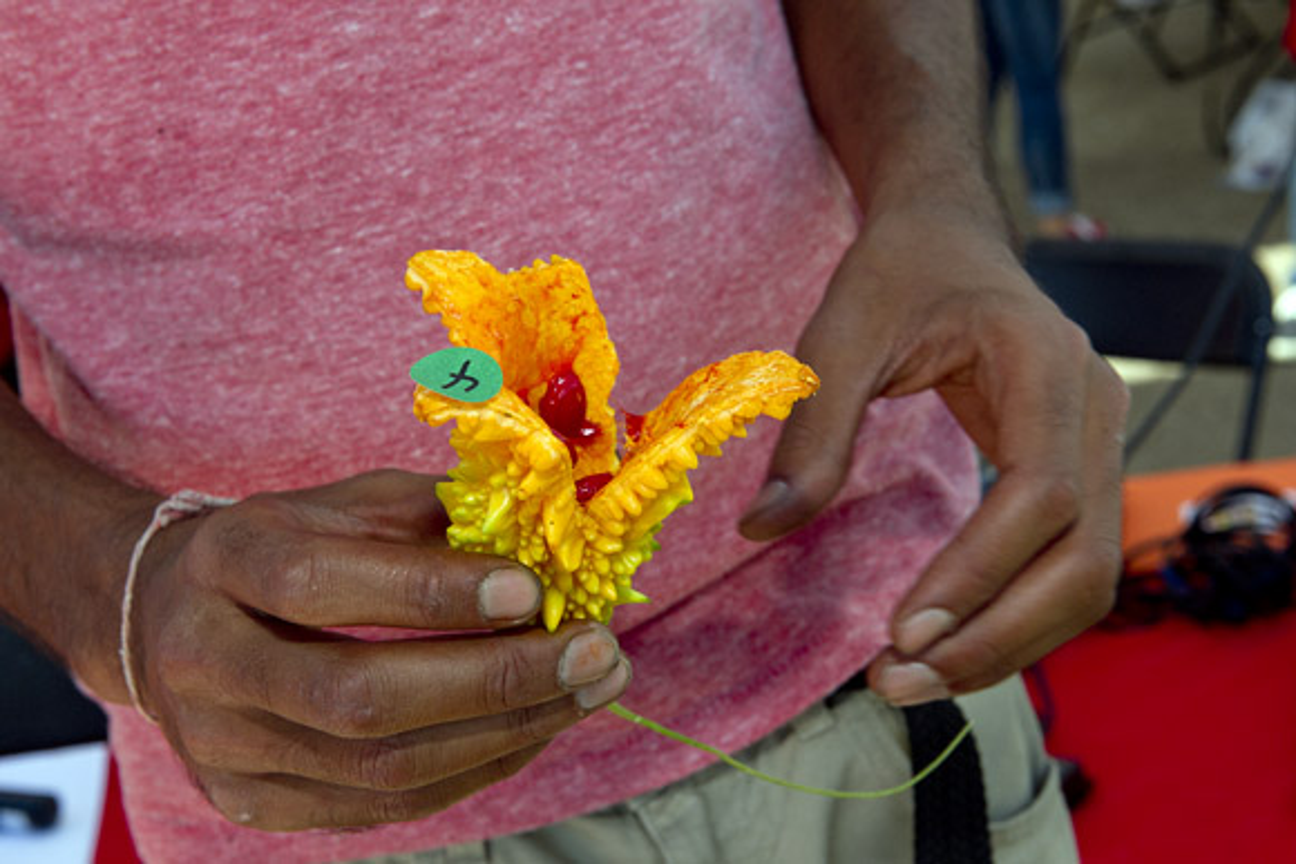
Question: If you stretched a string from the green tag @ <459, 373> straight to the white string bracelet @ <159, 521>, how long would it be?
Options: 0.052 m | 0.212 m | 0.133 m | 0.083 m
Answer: 0.133 m

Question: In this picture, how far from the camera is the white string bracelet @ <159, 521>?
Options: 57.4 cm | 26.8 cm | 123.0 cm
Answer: 57.4 cm

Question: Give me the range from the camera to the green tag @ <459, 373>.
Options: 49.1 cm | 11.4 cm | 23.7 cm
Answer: 49.1 cm

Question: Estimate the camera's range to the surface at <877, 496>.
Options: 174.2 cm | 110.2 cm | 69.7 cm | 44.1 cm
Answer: 69.7 cm

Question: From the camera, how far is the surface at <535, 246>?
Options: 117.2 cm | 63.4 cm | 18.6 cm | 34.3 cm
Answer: 63.4 cm

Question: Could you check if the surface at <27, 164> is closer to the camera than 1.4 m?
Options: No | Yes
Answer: Yes

